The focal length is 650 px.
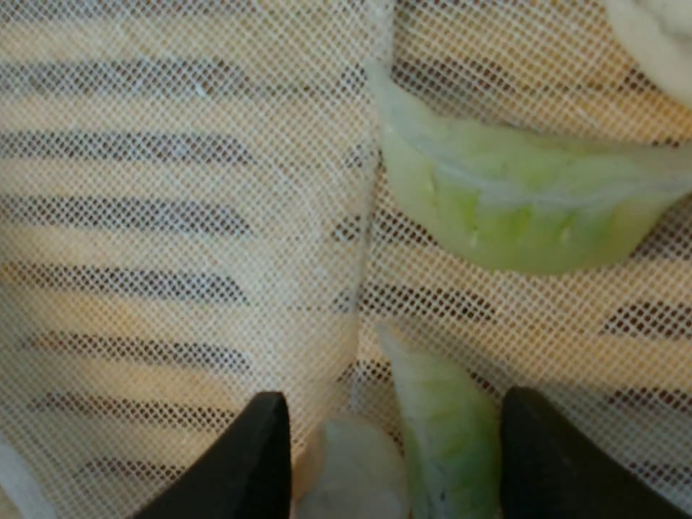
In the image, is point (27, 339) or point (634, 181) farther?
point (27, 339)

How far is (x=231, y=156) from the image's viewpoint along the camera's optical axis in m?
0.124

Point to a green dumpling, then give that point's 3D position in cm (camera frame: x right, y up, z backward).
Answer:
[447,431], at (1.7, -2.9, -10.8)

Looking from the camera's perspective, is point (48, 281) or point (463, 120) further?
point (48, 281)

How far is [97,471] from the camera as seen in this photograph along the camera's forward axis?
13.9 centimetres

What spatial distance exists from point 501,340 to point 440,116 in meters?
0.040

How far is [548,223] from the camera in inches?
3.92

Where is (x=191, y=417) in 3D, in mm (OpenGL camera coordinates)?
(-31, -32, -133)

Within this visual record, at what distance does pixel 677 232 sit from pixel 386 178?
49 millimetres

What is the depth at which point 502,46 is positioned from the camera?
0.352 feet

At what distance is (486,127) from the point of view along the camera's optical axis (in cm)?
10.5

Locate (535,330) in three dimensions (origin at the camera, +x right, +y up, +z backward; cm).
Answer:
(3.3, -1.2, -11.3)

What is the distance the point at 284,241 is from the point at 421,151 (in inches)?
1.28

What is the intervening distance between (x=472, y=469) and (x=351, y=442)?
0.069 feet

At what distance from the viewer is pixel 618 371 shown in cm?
11.0

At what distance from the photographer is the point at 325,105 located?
0.388ft

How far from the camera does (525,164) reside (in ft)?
0.327
